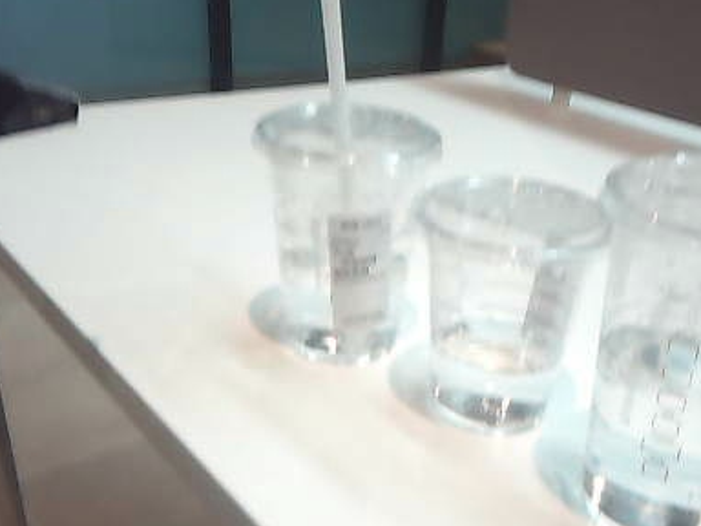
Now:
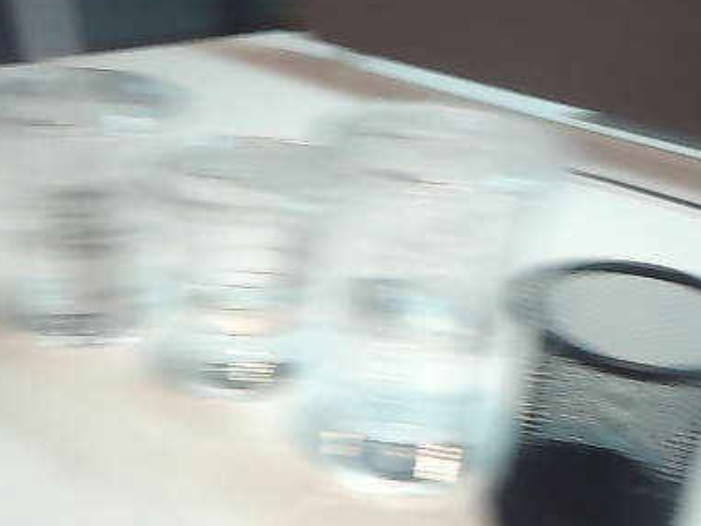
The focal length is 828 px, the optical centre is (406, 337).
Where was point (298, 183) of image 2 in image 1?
[569, 227]
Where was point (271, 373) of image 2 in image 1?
[520, 412]
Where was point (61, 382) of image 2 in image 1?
[319, 398]
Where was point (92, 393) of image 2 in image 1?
[347, 411]
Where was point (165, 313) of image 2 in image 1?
[411, 338]
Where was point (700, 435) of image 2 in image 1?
out of view
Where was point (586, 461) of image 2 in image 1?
out of view
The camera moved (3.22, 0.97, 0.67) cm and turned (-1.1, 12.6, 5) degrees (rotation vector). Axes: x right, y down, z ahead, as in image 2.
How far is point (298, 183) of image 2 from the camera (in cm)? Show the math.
Match in image 1: (569, 227)
Lens distortion: small
Corrected for the turn = (569, 227) rotated by (1.1, -12.6, -5) degrees = (375, 207)
Parallax in x = 375 − 298 = 77 px
Pixels from centre = 375 − 406 = -31 px
Depth = (focal length × move right − pixels from centre × move ahead) ÷ parallax = (828 × 3.22 − (-31) × 0.67) ÷ 77 = (2666.16 − (-20.77)) ÷ 77 = 2686.93 ÷ 77 = 34.9 cm
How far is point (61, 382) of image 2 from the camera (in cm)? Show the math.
Match in image 1: (319, 398)
Lens distortion: small
Corrected for the turn = (319, 398) rotated by (1.1, -12.6, -5) degrees = (133, 400)
Parallax in x = 133 − 61 = 72 px
Pixels from centre = 133 − 406 = -273 px
Depth = (focal length × move right − pixels from centre × move ahead) ÷ parallax = (828 × 3.22 − (-273) × 0.67) ÷ 72 = (2666.16 − (-182.91)) ÷ 72 = 2849.07 ÷ 72 = 39.6 cm
